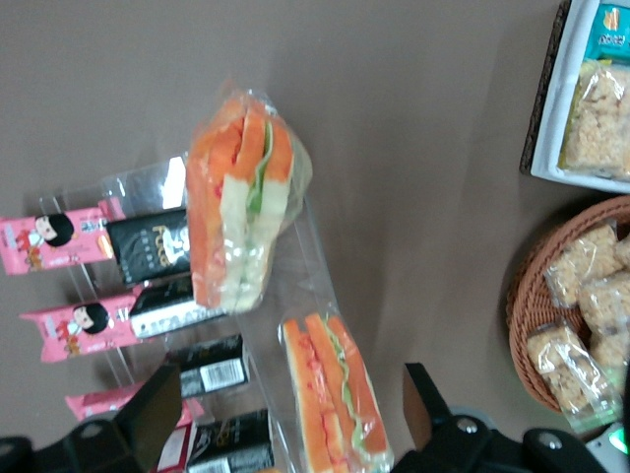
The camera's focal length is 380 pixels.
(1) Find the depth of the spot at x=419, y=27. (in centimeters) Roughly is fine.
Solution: 42cm
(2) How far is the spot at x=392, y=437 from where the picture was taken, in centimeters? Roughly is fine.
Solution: 51cm
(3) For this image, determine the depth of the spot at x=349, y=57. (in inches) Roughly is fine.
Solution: 16in
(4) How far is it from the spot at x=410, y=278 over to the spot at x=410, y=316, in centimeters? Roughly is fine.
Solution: 5cm
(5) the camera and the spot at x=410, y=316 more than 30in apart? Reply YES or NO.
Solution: NO
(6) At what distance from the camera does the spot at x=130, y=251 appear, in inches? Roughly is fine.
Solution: 12in
